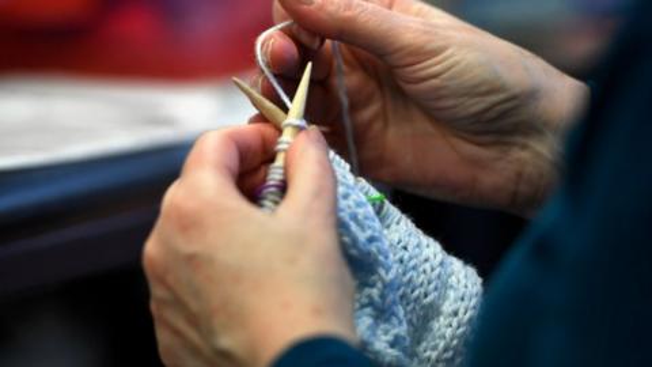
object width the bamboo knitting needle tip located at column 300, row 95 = 0.6cm
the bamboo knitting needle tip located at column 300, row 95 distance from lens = 69.8cm
